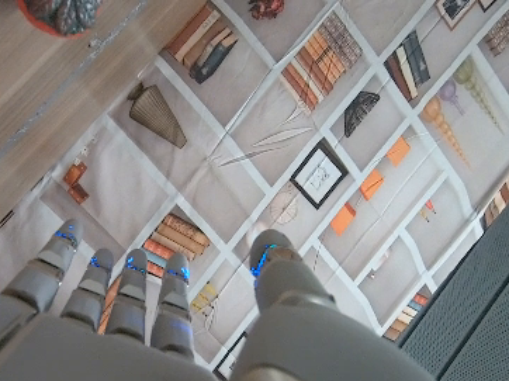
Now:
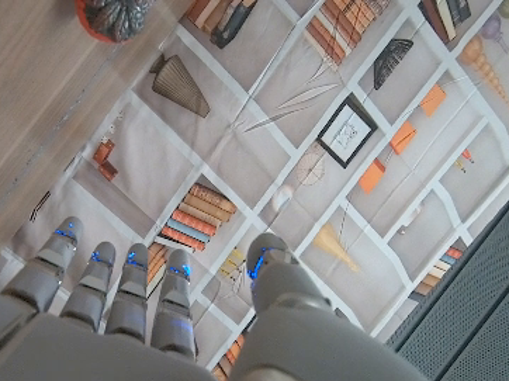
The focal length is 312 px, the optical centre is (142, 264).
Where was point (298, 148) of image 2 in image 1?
[273, 186]
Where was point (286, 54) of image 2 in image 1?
[262, 95]
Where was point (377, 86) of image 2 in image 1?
[347, 134]
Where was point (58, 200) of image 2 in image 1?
[22, 220]
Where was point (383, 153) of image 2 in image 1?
[353, 198]
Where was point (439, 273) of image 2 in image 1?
[407, 319]
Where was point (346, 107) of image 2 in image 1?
[319, 151]
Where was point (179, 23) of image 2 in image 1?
[158, 54]
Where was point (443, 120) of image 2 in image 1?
[408, 171]
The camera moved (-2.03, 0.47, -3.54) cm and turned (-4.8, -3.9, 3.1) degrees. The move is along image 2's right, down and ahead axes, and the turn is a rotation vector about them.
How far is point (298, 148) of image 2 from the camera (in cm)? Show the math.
In image 1: (273, 186)
Lens distortion: small, but non-square pixels can throw off triangulation
Depth ≈ 67.1 cm
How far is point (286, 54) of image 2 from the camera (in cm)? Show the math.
In image 1: (262, 95)
Lens distortion: small, but non-square pixels can throw off triangulation
Depth ≈ 63.2 cm
